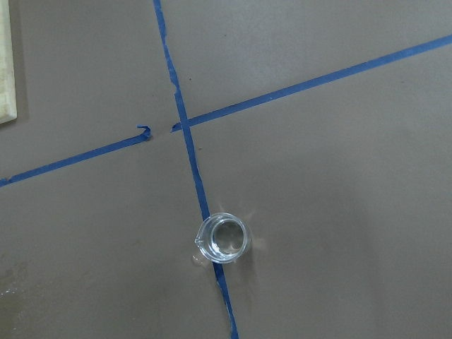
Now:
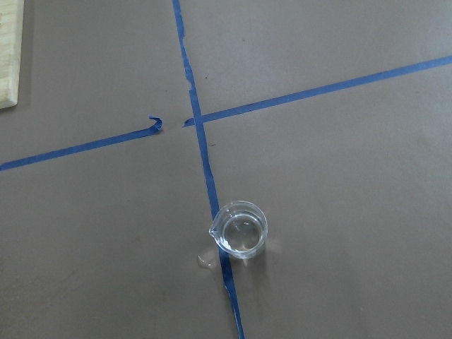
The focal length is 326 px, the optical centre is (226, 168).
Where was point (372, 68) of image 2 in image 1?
[356, 57]
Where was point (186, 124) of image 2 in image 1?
[173, 129]
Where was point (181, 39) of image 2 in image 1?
[164, 38]
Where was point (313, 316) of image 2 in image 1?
[296, 306]
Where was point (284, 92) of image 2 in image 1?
[267, 90]
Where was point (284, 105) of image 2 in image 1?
[267, 104]
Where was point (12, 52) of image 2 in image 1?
[4, 66]
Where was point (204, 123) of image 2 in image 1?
[190, 127]
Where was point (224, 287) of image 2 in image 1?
[217, 282]
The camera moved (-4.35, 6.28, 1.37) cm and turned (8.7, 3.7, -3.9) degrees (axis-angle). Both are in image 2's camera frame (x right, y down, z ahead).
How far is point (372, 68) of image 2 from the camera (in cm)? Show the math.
Match in image 1: (356, 57)
Lens distortion: small
Corrected for the turn = (356, 57) rotated by (-8.7, -3.7, 3.9) degrees = (333, 120)
Disparity in y = 120 − 68 = 52 px
Pixels from centre = 120 − 168 = -48 px
Depth = (focal length × move down − pixels from centre × move ahead) / disparity = (326 × 6.28 − (-48) × 1.37) / 52 = (2047.28 − (-65.76)) / 52 = 2113.04 / 52 = 40.6 cm
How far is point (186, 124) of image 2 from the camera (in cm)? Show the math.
Match in image 1: (173, 129)
Lens distortion: small
Corrected for the turn = (173, 129) rotated by (-8.7, -3.7, 3.9) degrees = (153, 174)
Disparity in y = 174 − 124 = 50 px
Pixels from centre = 174 − 168 = 6 px
Depth = (focal length × move down − pixels from centre × move ahead) / disparity = (326 × 6.28 − 6 × 1.37) / 50 = (2047.28 − 8.22) / 50 = 2039.06 / 50 = 40.8 cm
